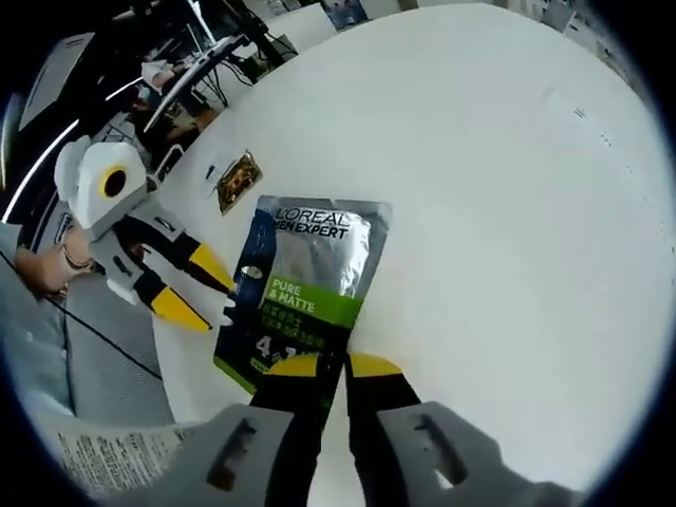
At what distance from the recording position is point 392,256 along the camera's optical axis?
0.426 ft

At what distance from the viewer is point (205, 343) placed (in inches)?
6.87

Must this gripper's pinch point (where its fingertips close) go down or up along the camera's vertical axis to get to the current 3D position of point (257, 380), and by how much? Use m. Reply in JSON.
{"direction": "down", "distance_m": 0.039}

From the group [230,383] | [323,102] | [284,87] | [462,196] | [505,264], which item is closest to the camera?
[505,264]

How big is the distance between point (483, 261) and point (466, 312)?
1.19 inches

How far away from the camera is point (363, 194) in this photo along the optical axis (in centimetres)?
15.2

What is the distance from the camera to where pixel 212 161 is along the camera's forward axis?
28.3cm

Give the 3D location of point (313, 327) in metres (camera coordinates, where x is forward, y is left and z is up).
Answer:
(0.135, 0.014, -0.047)

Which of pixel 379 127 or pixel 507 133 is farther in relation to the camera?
pixel 379 127

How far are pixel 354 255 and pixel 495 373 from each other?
113 mm

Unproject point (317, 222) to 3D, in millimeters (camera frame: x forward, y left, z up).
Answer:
(159, 13, 22)

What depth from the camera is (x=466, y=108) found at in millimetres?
138

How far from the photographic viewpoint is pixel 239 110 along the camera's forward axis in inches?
12.52

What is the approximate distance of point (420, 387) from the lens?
0.325 feet

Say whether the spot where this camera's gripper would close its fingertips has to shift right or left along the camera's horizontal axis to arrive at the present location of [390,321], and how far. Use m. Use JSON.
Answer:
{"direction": "right", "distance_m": 0.019}

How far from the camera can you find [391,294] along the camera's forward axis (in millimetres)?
123

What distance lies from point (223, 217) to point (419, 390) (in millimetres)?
234

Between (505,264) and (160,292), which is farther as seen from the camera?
(160,292)

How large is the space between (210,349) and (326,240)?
14.8cm

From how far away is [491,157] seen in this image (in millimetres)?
119

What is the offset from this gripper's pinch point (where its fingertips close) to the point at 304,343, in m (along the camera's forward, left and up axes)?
(0.006, 0.031, -0.003)

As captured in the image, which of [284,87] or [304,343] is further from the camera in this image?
[284,87]

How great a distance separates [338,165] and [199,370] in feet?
0.77

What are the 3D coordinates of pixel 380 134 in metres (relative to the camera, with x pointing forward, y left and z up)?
(0.164, -0.037, 0.098)

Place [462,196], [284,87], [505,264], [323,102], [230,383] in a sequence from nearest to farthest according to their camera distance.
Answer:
[505,264], [462,196], [230,383], [323,102], [284,87]

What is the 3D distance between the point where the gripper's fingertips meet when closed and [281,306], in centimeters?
5.6

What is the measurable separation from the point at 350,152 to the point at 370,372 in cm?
15.9
